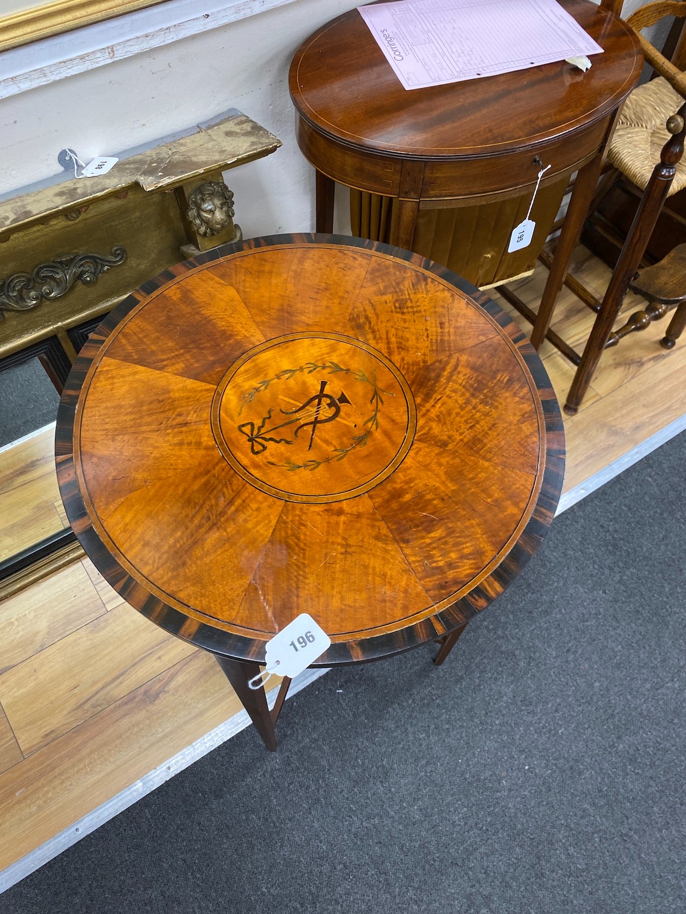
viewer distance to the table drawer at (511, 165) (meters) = 1.044
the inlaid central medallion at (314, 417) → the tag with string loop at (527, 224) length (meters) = 0.448
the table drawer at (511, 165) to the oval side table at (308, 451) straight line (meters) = 0.440
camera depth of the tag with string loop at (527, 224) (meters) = 1.160
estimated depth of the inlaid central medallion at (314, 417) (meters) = 0.927
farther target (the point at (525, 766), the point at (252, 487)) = point at (525, 766)
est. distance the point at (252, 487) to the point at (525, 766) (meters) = 0.612
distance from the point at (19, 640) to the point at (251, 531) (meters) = 0.608
